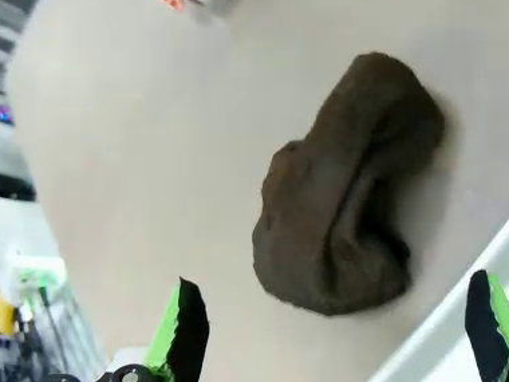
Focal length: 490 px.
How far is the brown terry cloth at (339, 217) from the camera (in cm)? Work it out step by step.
Physical size ≈ 13.1 cm
Opposite edges: (318, 311), (376, 52)
Size in the image = √((376 - 318)² + (311 - 52)²) = 265 px
Distance = focal length · physical size / size in the image = 490 · 13.1 / 265 = 24.2 cm
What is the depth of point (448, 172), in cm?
26.1
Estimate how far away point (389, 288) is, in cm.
24.0
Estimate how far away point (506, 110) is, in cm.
25.0
